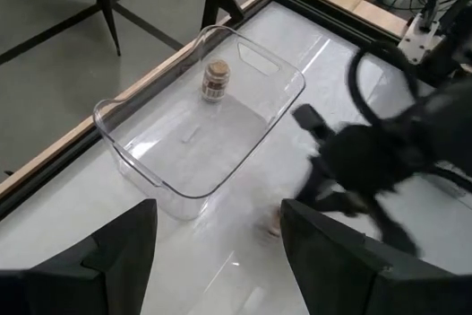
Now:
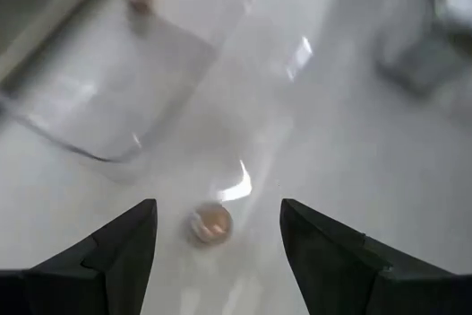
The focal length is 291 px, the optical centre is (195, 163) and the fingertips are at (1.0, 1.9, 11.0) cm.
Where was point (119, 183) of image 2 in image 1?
[181, 220]
